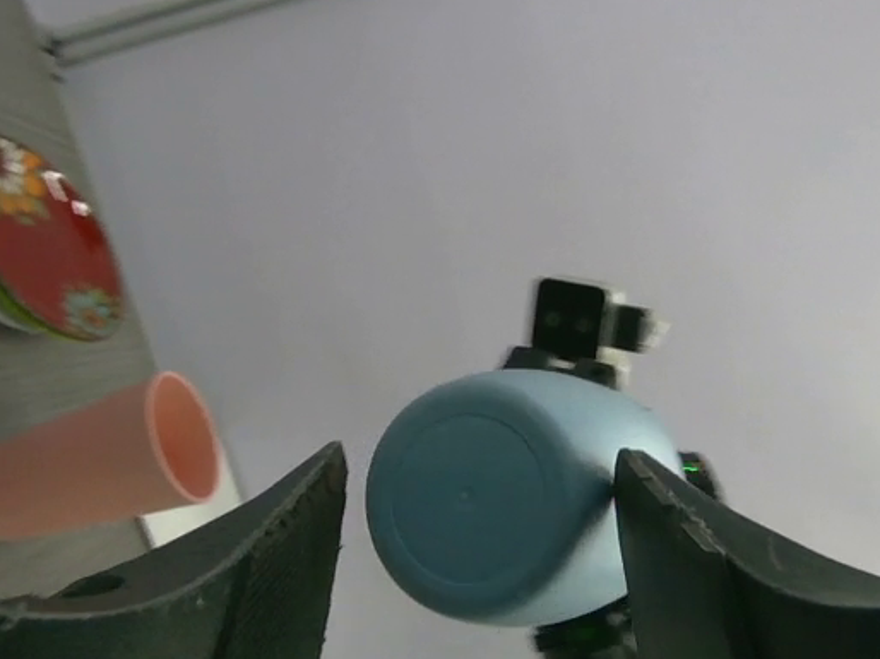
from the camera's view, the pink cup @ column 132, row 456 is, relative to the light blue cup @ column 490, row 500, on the left.
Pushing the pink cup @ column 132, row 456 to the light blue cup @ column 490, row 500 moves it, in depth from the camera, closer
